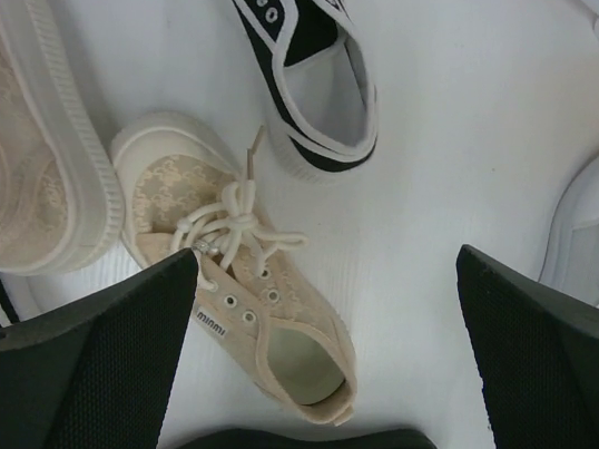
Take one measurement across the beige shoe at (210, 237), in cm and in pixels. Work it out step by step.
Physical span ≈ 22.8 cm
Endpoints: (120, 135), (353, 399)
Span in pixels = √((353 − 120)² + (399 − 135)²) = 352 px
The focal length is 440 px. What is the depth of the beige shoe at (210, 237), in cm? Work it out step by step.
Distance from the camera = focal length × physical span / span in pixels = 440 × 22.8 / 352 = 28.5 cm
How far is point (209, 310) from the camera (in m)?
0.28
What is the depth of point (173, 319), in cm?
12.6
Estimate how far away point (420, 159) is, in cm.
38.2
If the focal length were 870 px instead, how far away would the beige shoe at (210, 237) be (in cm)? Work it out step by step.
Distance from the camera = focal length × physical span / span in pixels = 870 × 22.8 / 352 = 56.4 cm
